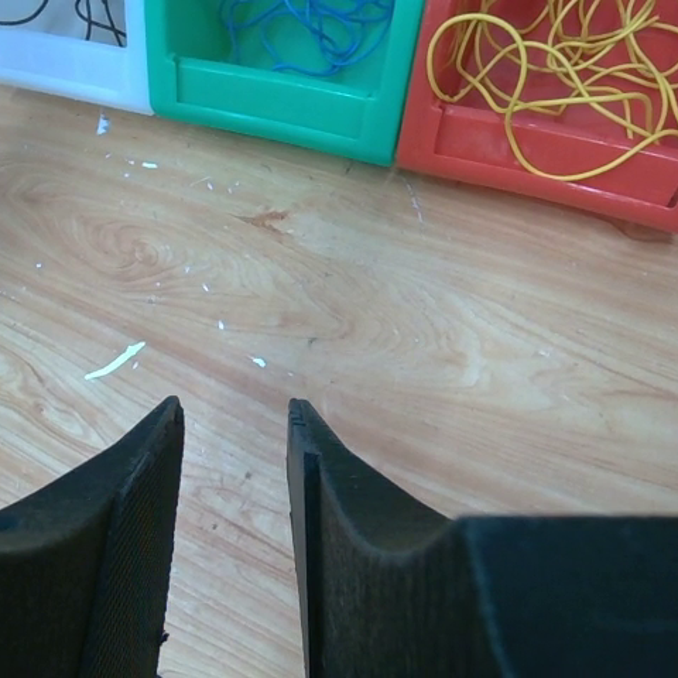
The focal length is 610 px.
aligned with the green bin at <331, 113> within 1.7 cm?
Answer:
No.
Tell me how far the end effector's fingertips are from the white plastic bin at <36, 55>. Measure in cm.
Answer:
25.3 cm.
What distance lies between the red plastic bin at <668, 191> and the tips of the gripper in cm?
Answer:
18.5 cm.
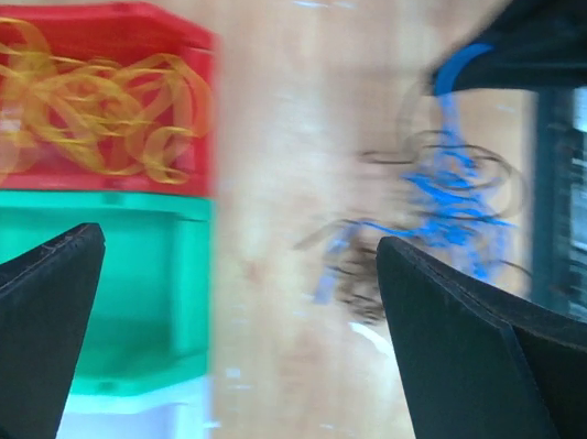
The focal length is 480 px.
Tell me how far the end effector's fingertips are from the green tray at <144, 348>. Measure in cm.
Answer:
23.0 cm.
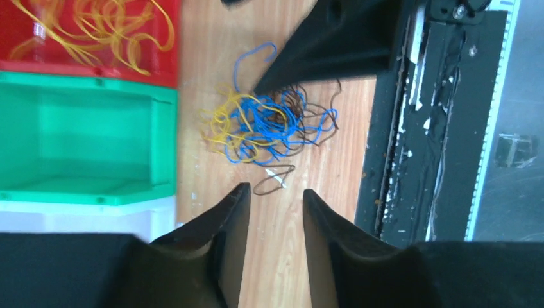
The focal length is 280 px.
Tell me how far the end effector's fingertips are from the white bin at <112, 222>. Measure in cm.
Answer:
29.5 cm.
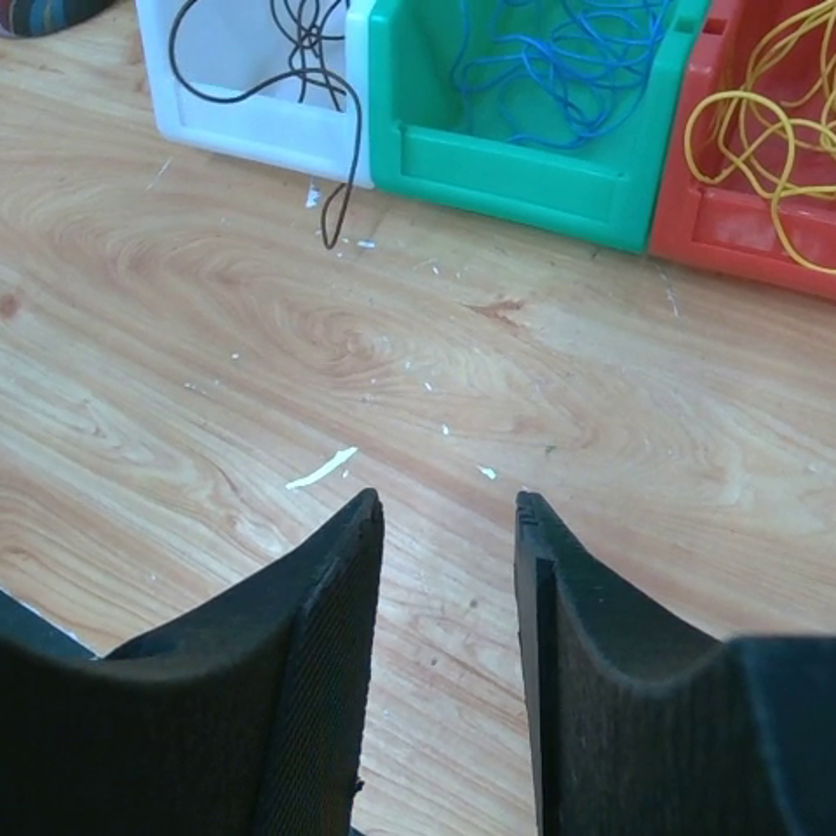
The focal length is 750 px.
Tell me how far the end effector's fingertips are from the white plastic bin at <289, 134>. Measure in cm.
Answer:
24.0 cm.
